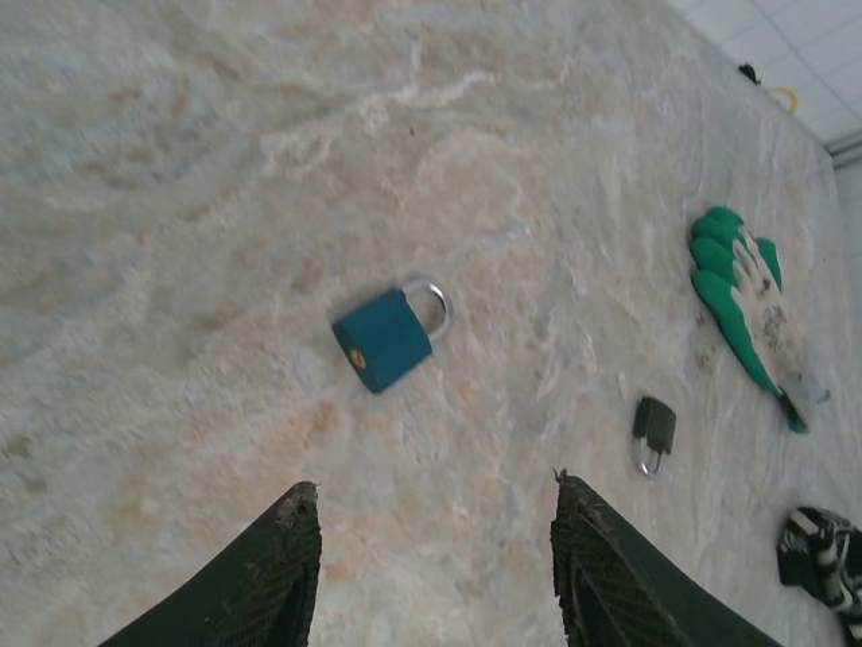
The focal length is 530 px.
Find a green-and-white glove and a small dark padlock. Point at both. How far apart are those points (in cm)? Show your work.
Green-and-white glove: at (748, 303), depth ≈ 43.4 cm
Small dark padlock: at (652, 429), depth ≈ 34.0 cm
Offset across the image ≈ 14.7 cm
Depth offset = 43.4 - 34.0 = 9.4 cm
Total distance = √(offset across the image² + depth offset²) = √(14.7² + 9.4²) = 17.4 cm
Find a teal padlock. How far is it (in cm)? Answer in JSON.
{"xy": [391, 339], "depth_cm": 23.8}
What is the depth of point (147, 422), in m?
0.19
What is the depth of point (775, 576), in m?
0.41
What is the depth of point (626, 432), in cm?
34.2
